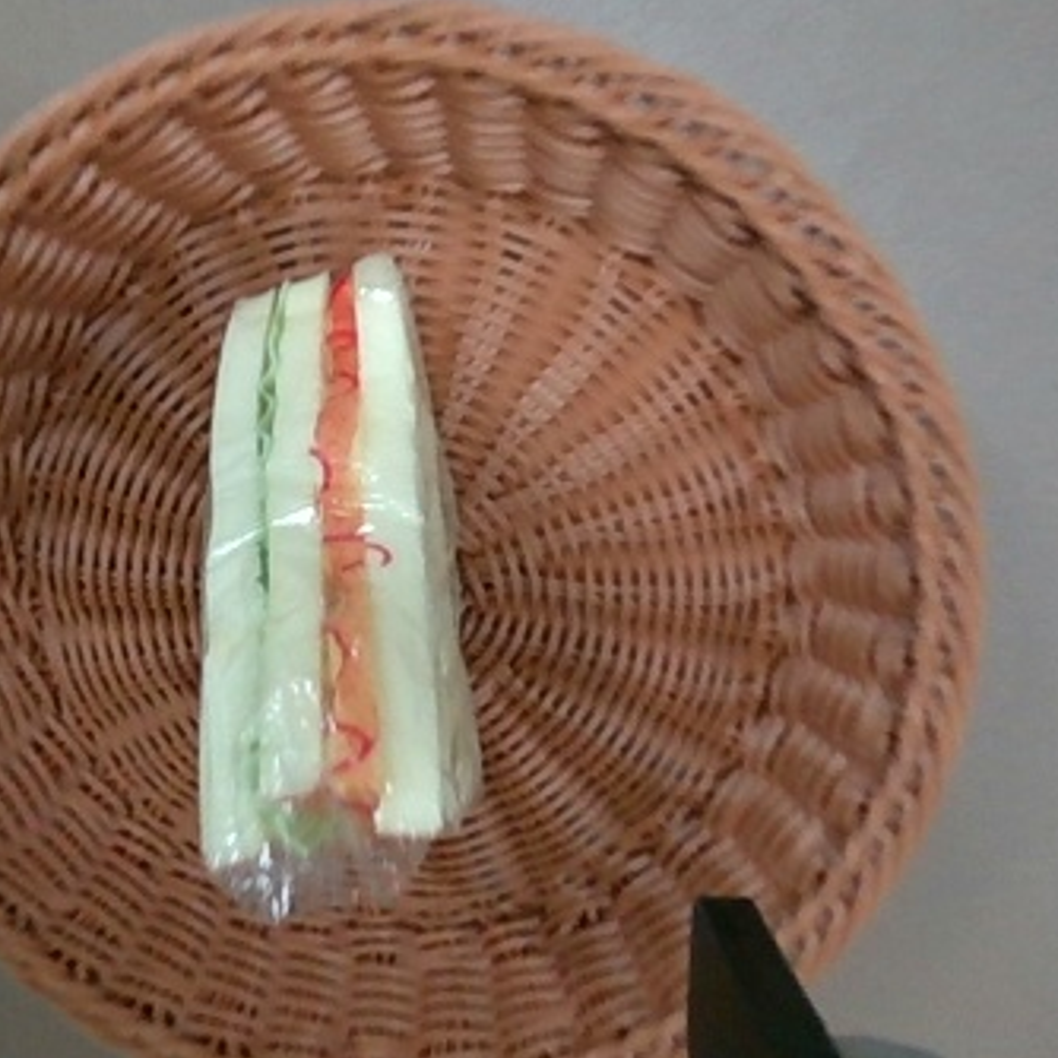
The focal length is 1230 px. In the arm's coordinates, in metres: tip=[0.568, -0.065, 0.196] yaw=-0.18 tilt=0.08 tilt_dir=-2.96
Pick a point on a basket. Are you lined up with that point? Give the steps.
Basket: at (736, 540)
Spot straight below the gripper: (398, 699)
Offset right in the picture ≈ 0.083 m
Offset up in the picture ≈ 0.011 m
Picture right, in the arm's axes = (cos(yaw), sin(yaw)) = (cos(-0.18), sin(-0.18)) = (0.984, -0.179)
Picture up, in the arm's axes = (-sin(yaw), cos(yaw)) = (0.179, 0.984)
Move = offset right · picture right + offset up · picture up = 0.083 · (0.984, -0.179) + 0.011 · (0.179, 0.984) = (0.084, -0.004) m
Target = tip + move = (0.568, -0.065) + (0.084, -0.004) = (0.652, -0.069) m
Distance to move = √(0.084² + (-0.004)²) = 0.084 m
Lined up (within 0.02 m)? 0.084 ≥ 0.02, so no
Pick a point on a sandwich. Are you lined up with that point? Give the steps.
Sandwich: at (331, 590)
Spot straight below the gripper: (398, 699)
Offset right in the picture ≈ -0.016 m
Offset up in the picture ≈ 0.019 m
Picture right, in the arm's axes = (cos(yaw), sin(yaw)) = (cos(-0.18), sin(-0.18)) = (0.984, -0.179)
Picture up, in the arm's axes = (-sin(yaw), cos(yaw)) = (0.179, 0.984)
Move = offset right · picture right + offset up · picture up = -0.016 · (0.984, -0.179) + 0.019 · (0.179, 0.984) = (-0.012, 0.022) m
Target = tip + move = (0.568, -0.065) + (-0.012, 0.022) = (0.556, -0.043) m
Distance to move = √((-0.012)² + 0.022²) = 0.025 m
Lined up (within 0.02 m)? 0.025 ≥ 0.02, so no
